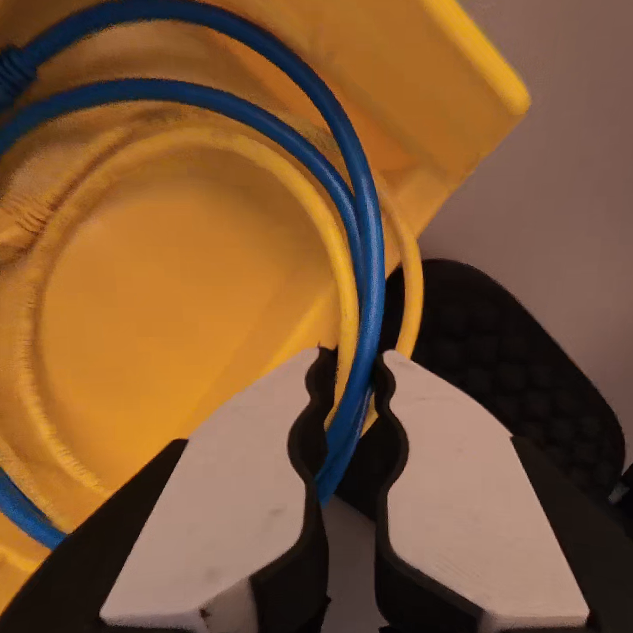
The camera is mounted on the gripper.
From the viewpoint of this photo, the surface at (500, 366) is 21.8 cm away.
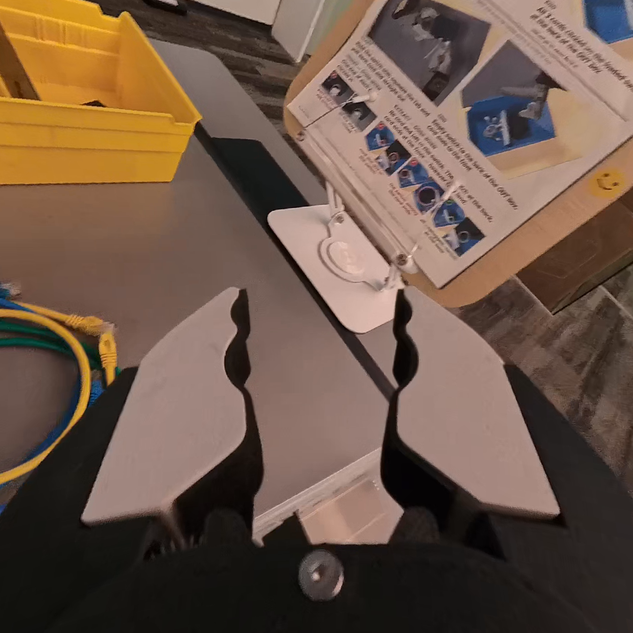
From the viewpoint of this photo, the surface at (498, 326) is 210.2 cm away.
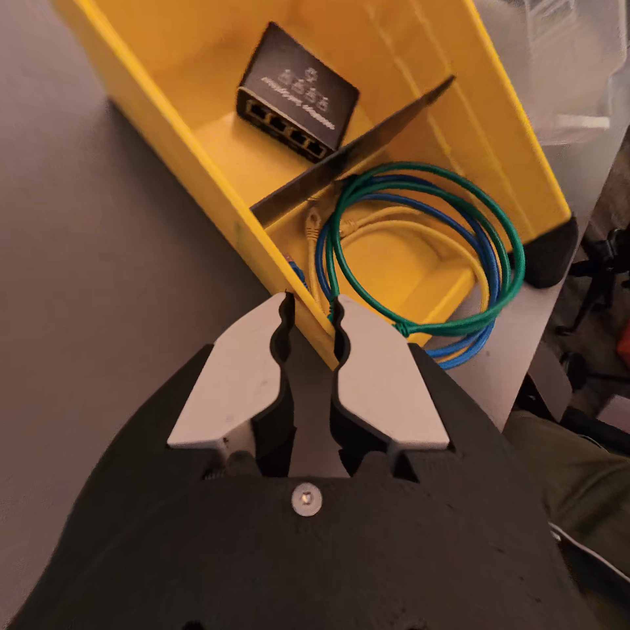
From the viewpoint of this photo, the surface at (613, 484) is 33.9 cm away.
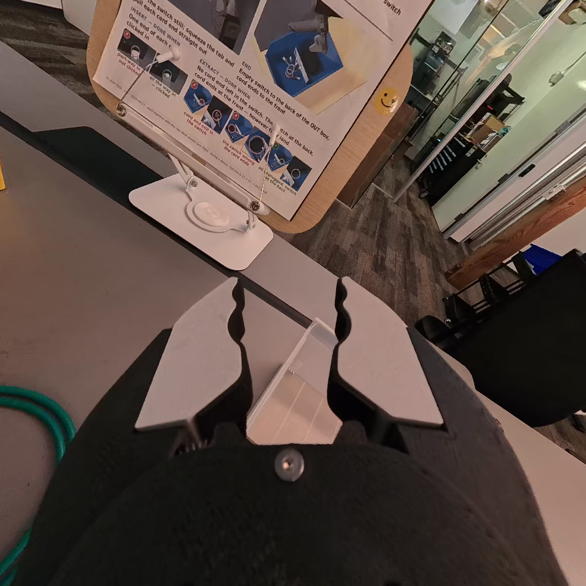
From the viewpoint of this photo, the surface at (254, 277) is 43.1 cm away.
